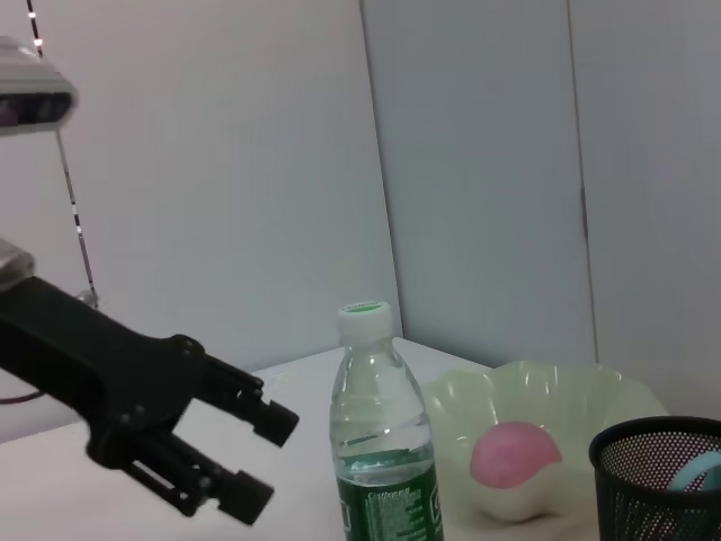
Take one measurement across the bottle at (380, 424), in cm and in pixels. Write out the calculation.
Actual size ≈ 5.7 cm
Edges: (330, 431), (428, 418)
Size in pixels = √((428 - 330)² + (431 - 418)²) = 99 px
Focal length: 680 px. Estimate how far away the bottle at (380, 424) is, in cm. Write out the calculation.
Distance = focal length · actual size / size in pixels = 680 · 5.7 / 99 = 39.2 cm
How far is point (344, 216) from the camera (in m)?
0.951
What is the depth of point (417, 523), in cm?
38.6
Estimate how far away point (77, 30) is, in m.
0.774
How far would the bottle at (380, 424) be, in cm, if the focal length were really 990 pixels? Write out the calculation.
Distance = focal length · actual size / size in pixels = 990 · 5.7 / 99 = 57.0 cm
